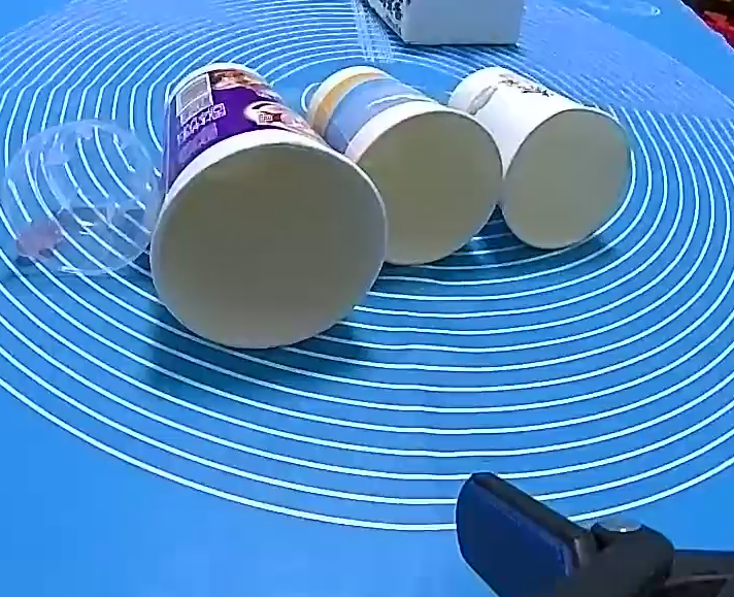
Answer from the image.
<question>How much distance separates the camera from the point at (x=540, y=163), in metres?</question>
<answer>0.317</answer>
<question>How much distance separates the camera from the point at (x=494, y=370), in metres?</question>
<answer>0.286</answer>
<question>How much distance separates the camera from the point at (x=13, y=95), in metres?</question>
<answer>0.404</answer>
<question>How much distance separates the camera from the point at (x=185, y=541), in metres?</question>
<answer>0.216</answer>
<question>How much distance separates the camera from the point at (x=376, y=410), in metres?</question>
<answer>0.265</answer>
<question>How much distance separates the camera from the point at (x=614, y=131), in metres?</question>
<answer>0.322</answer>
